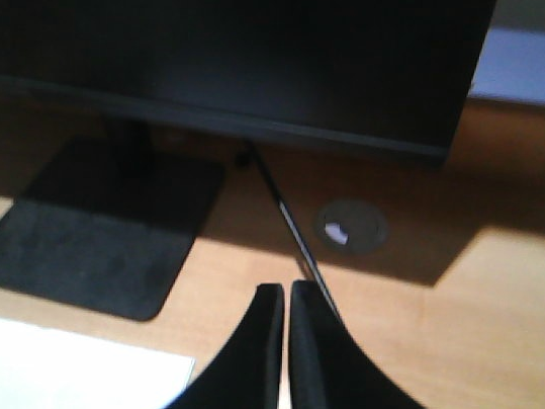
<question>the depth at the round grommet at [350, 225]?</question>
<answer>It's 0.465 meters away.</answer>
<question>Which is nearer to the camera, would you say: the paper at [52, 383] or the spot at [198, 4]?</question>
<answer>The spot at [198, 4] is closer to the camera.</answer>
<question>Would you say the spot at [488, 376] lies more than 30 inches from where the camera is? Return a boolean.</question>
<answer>False</answer>
